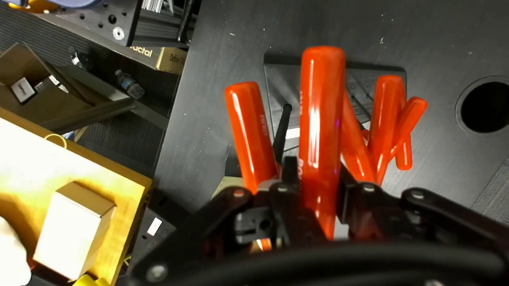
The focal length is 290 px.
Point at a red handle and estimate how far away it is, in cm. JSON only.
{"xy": [321, 127], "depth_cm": 13.4}
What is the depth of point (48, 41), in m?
1.313
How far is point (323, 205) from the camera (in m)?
0.142
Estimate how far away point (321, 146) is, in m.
0.136
